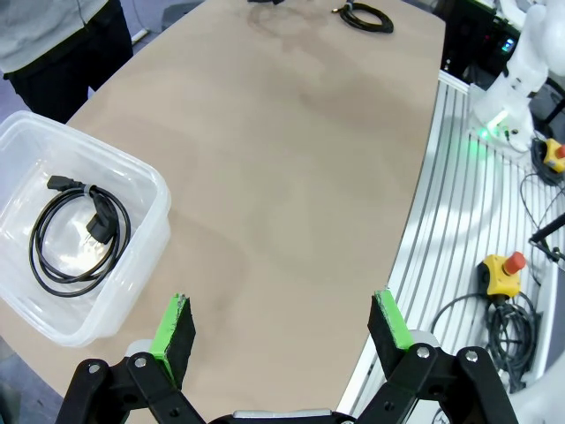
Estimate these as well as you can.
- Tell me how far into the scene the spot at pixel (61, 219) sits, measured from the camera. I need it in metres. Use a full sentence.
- The spot at pixel (61, 219) is at a depth of 0.389 m.
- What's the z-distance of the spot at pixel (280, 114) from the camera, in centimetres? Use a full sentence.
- The camera sees the spot at pixel (280, 114) at a depth of 51.0 cm.
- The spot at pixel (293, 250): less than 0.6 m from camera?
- Yep.
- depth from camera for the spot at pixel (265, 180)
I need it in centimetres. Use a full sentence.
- The spot at pixel (265, 180) has a depth from the camera of 45.5 cm.
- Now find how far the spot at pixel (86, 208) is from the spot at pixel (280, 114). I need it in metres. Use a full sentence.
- The Euclidean distance from the spot at pixel (280, 114) to the spot at pixel (86, 208) measures 0.337 m.
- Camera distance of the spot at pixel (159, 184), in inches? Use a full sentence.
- From the viewpoint of this photo, the spot at pixel (159, 184) is 12.2 in away.
